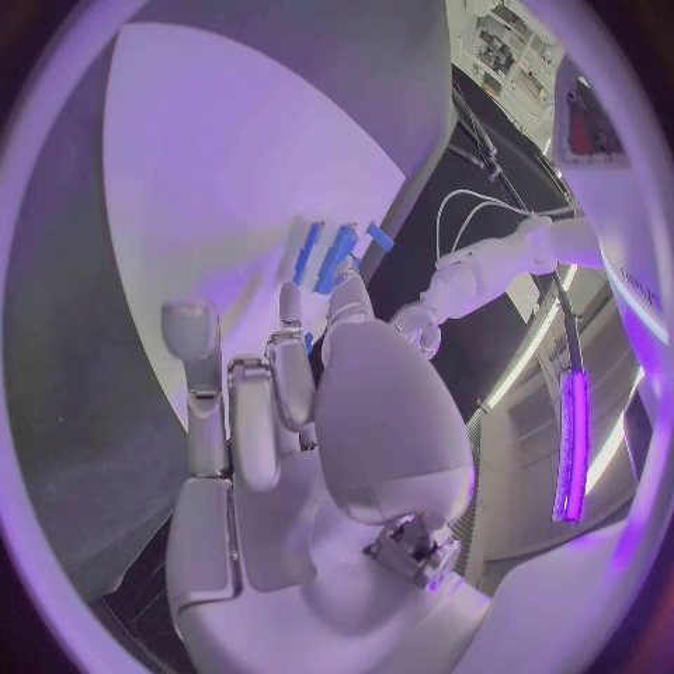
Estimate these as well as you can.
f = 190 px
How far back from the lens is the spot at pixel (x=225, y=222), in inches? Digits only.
3.0

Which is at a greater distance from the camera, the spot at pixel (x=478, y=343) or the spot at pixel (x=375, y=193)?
spot at pixel (x=478, y=343)

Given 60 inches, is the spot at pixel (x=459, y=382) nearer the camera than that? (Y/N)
Y

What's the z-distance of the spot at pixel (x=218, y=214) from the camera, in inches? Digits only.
2.8

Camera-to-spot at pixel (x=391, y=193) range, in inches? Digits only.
10.3

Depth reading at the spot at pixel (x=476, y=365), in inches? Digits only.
36.6

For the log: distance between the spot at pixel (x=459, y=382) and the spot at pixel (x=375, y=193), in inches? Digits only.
44.4

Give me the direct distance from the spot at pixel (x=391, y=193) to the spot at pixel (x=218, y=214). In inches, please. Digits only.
11.1

